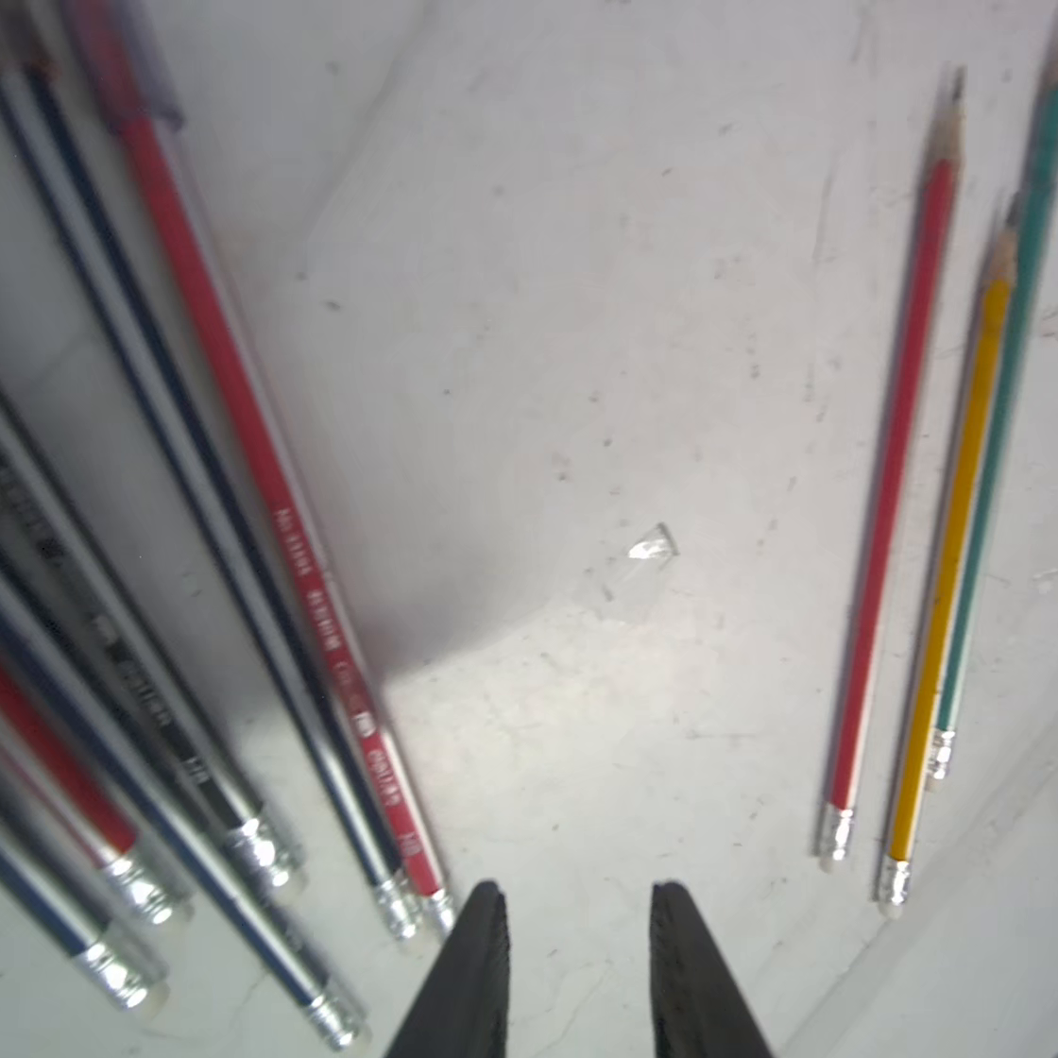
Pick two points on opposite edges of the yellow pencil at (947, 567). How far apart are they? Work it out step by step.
Physical size ≈ 18.4 cm
Endpoints: (887, 912), (1011, 211)
Size in pixels = √((1011 - 887)² + (912 - 211)²) = 712 px
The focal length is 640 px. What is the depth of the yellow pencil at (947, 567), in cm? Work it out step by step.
Depth = focal length × physical size / size in pixels = 640 × 18.4 / 712 = 16.5 cm
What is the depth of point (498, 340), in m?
0.12
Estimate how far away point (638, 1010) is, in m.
0.17
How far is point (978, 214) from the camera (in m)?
0.15
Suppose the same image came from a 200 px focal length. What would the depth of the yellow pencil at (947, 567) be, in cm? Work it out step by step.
Depth = focal length × physical size / size in pixels = 200 × 18.4 / 712 = 5.2 cm
